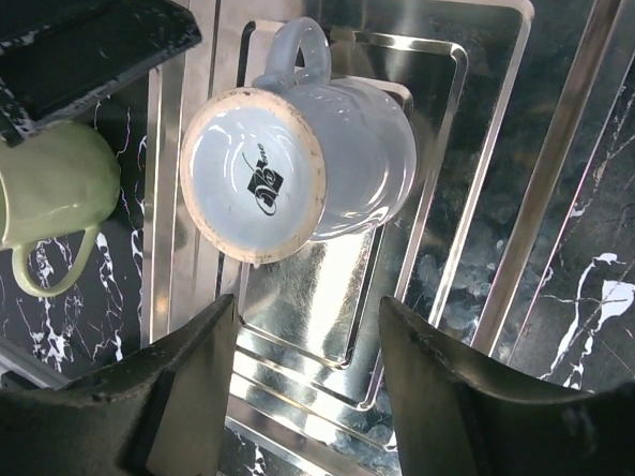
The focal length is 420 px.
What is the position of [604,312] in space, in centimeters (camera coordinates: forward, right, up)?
(20.0, 13.8, -3.6)

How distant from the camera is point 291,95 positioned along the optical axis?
0.167 meters

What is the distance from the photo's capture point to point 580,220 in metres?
0.196

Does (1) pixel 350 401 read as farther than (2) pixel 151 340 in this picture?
No

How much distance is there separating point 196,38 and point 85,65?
1.80 inches

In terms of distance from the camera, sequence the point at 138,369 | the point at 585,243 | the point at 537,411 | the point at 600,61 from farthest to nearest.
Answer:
the point at 585,243 → the point at 600,61 → the point at 138,369 → the point at 537,411

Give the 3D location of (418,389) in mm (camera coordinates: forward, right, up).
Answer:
(95, 23, -35)

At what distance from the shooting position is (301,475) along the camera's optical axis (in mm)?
313

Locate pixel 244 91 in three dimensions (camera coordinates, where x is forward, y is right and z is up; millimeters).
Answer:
(149, -26, 52)

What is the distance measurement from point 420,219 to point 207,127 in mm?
125

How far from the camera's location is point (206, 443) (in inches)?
4.11

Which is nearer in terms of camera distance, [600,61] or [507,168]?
[600,61]

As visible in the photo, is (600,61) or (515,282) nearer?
(600,61)

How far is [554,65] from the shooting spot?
187 mm

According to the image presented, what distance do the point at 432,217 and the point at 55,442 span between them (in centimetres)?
20.3

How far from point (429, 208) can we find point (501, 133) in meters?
0.050

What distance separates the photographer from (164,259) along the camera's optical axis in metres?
0.319

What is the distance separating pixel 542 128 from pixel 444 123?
0.145 feet

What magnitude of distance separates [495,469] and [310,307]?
21.7 cm

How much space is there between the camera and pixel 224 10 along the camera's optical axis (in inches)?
9.96

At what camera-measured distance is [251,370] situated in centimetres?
30.9

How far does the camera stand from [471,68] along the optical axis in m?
0.202

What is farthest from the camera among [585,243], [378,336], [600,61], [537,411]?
[378,336]
